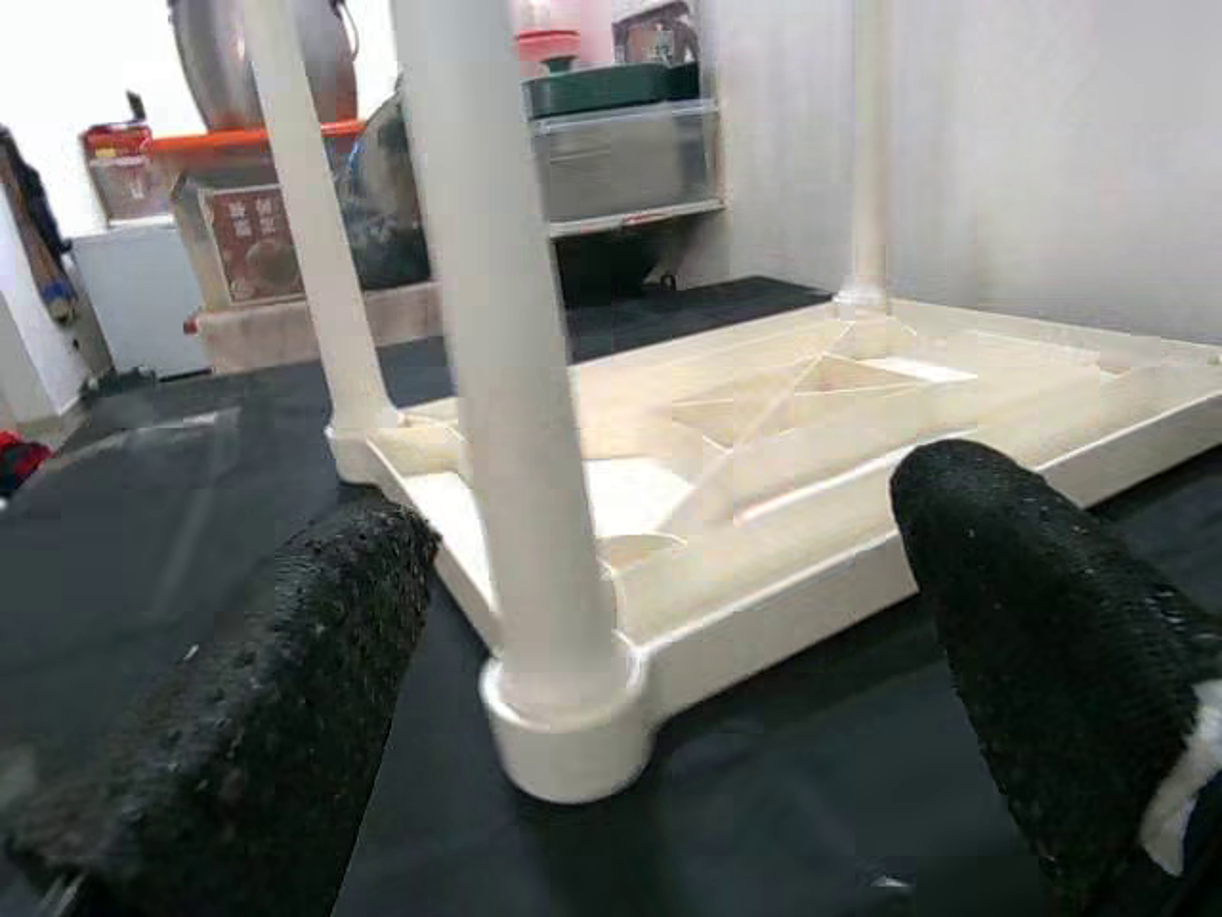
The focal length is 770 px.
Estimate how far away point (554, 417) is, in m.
0.220
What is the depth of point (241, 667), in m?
0.063
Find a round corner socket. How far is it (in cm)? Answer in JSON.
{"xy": [575, 759], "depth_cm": 24.0}
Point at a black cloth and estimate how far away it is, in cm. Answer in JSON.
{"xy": [825, 791], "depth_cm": 23.1}
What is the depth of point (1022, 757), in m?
0.078
